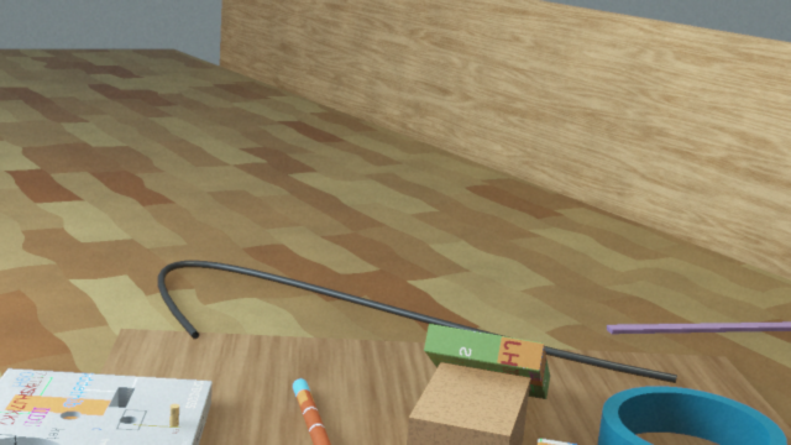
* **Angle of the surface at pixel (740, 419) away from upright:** 1°
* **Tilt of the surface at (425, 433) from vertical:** 0°
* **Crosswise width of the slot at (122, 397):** 0.9 centimeters
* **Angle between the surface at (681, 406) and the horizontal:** 90°
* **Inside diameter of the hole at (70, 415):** 1.0 centimeters
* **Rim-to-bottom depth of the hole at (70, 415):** 0.3 centimeters
